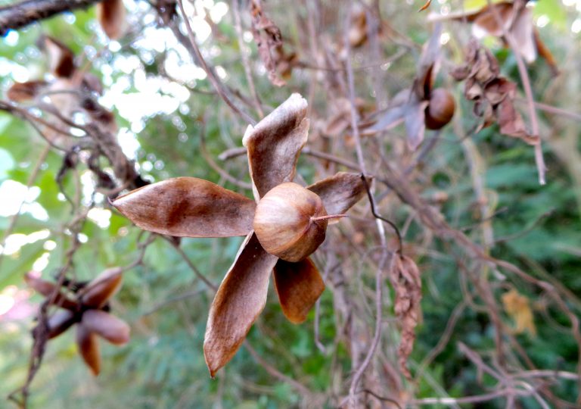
Compute the real length of the papery brown petal at <188, 209>.
Probably 2.8 centimeters.
What's the minimum gripper opening that fits around the brown seed capsule at <290, 222>?
That'd be about 1.5 centimeters.
The papery brown petal at <188, 209>: how wide?
About 1.2 centimeters.
